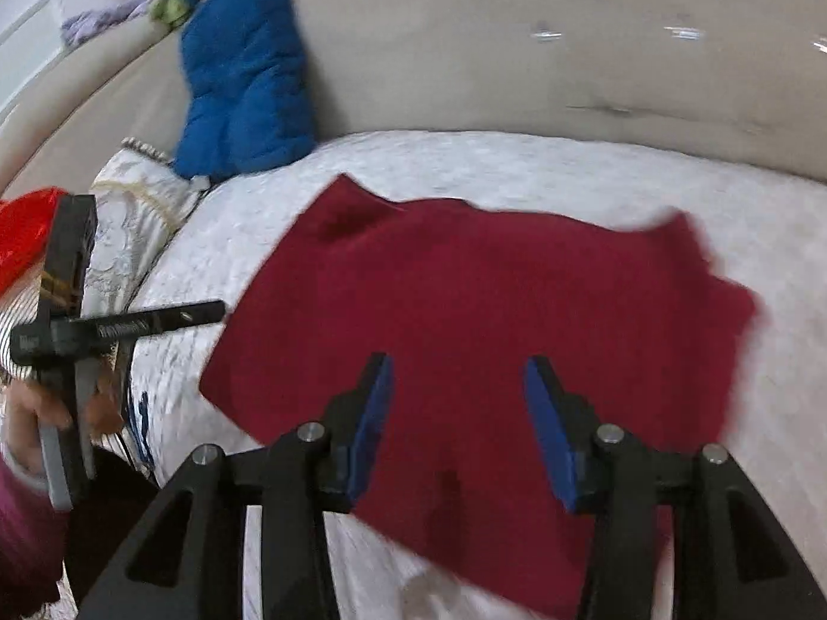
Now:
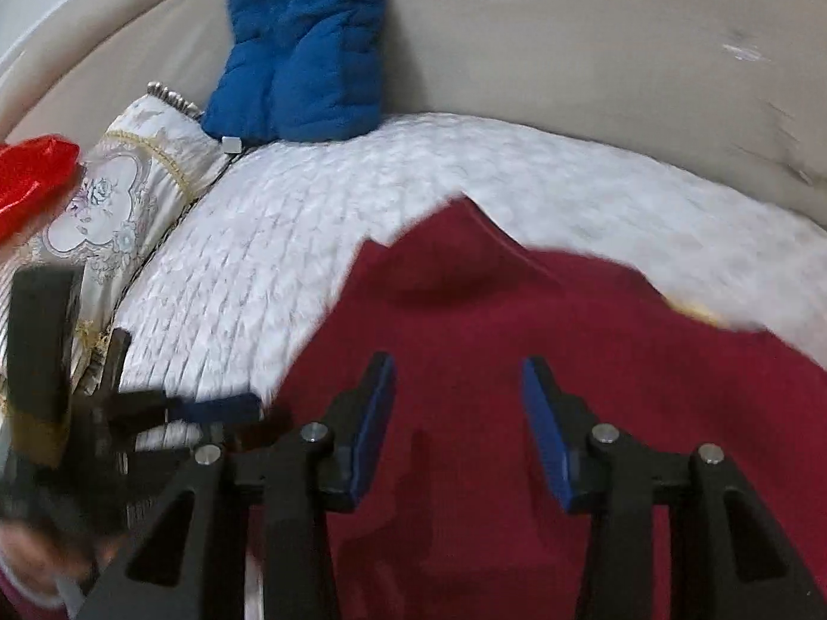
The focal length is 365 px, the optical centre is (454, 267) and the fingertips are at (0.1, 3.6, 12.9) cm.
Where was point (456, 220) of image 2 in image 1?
[336, 186]
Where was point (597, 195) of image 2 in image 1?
[453, 164]
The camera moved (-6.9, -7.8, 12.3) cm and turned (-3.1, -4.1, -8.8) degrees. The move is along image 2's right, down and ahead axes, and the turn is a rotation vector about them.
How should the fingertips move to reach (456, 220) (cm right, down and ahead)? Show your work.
Match in image 1: (336, 186)
Lens distortion: too large to triangulate
Depth by eye ≈ 18.5 cm
Right of the camera = (x − centre x) × depth / focal length = (456 − 454) × 18.5 / 365 = 0.1 cm
Down from the camera = (y − centre y) × depth / focal length = (220 − 267) × 18.5 / 365 = -2.4 cm
From the fingertips = (right, down, depth) − fingertips = (0.1, -2.4, 18.5) − (0.1, 3.6, 12.9) = (0.0, -6.0, 5.6) cm
Between the fingers? no
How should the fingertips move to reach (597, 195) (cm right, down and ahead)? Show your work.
Match in image 1: (453, 164)
Lens distortion: too large to triangulate
Depth by eye ≈ 28.0 cm
Right of the camera ≈ 11.7 cm
Down from the camera ≈ -5.9 cm
From the fingertips = (right, down, depth) − fingertips = (11.7, -5.9, 28.0) − (0.1, 3.6, 12.9) = (11.6, -9.5, 15.1) cm
Between the fingers? no
